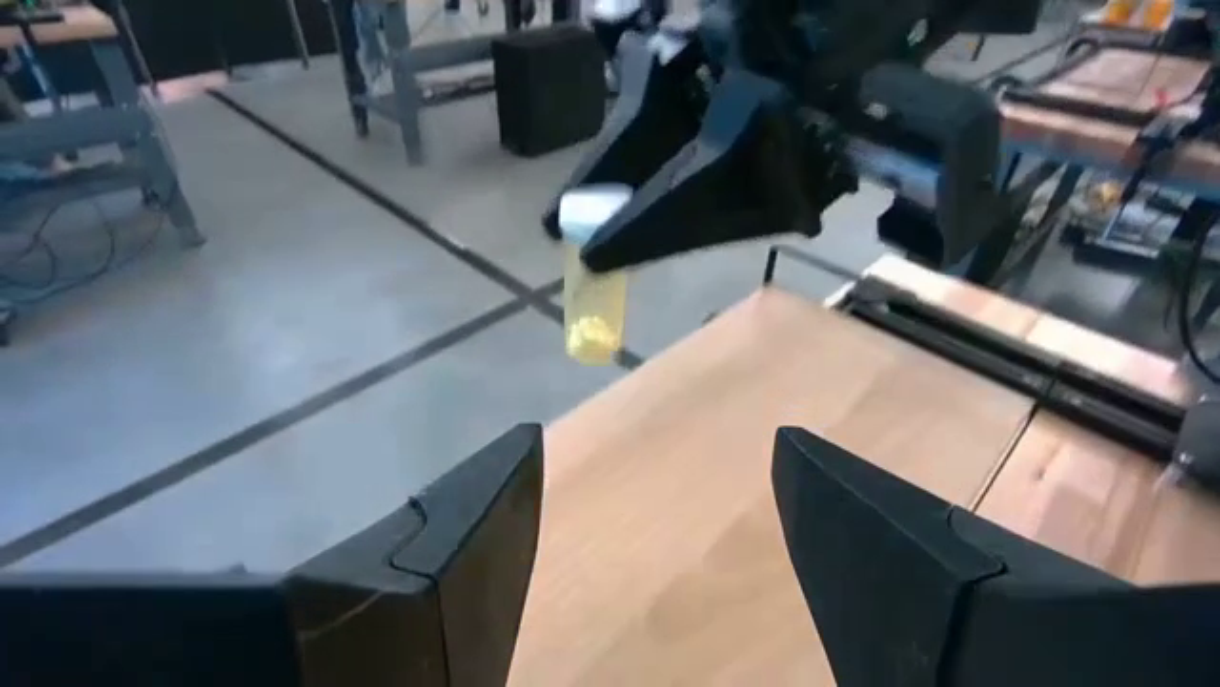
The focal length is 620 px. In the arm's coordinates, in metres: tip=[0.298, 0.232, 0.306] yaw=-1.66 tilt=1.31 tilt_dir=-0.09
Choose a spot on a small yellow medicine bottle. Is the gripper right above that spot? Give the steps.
Small yellow medicine bottle: at (595, 312)
Where the gripper would land: below the picture
Error right in the picture ≈ -0.017 m
Error up in the picture ≈ 0.113 m
Picture right, in the arm's axes = (cos(yaw), sin(yaw)) = (cos(-1.66), sin(-1.66)) = (-0.089, -0.996)
Picture up, in the arm's axes = (-sin(yaw), cos(yaw)) = (0.996, -0.089)
Move = error right * picture right + error up * picture up = -0.017 * (-0.089, -0.996) + 0.113 * (0.996, -0.089) = (0.114, 0.007) m
Goal = tip + move = (0.298, 0.232) + (0.114, 0.007) = (0.412, 0.239) m
Distance to move = sqrt(0.114^2 + 0.007^2) = 0.114 m
Lined up (within 0.02 m)? 0.114 >= 0.02, so no
